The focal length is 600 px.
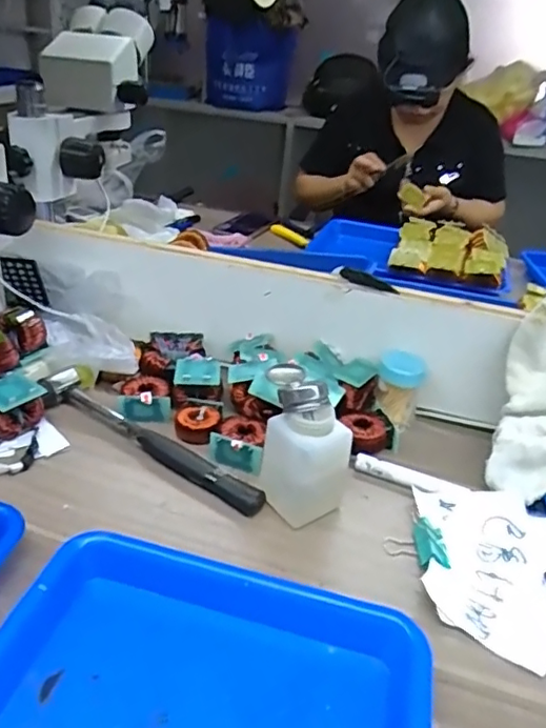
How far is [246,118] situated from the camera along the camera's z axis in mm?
2054

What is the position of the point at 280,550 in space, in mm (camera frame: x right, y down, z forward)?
(5, 146, 480)

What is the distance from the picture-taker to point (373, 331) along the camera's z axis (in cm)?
64.5

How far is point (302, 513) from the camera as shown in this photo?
0.503 metres

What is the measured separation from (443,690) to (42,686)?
245 millimetres

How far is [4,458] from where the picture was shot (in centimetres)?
53.4

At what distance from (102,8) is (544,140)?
1488mm

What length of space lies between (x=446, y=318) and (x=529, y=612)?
286 millimetres

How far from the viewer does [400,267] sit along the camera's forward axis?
97.4 centimetres

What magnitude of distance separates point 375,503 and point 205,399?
0.644 ft

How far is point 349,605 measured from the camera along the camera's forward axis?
405 mm

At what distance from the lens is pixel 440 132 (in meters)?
1.348

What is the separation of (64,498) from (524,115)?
1.921 m

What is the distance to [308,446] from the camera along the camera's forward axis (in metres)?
0.472

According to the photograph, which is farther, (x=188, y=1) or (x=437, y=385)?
(x=188, y=1)

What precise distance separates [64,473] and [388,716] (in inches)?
12.88

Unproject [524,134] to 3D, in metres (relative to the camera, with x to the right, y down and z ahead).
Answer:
(0.780, -0.714, 1.857)

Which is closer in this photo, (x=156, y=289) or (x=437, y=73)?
(x=156, y=289)

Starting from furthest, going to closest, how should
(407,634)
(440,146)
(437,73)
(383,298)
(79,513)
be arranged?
(440,146), (437,73), (383,298), (79,513), (407,634)

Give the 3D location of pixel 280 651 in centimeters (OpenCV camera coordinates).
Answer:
(0.4, 18.4, 39.6)

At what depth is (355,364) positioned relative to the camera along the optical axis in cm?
64.2

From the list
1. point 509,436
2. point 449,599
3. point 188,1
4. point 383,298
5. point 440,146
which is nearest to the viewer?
point 449,599

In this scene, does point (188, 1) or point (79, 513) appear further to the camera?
point (188, 1)
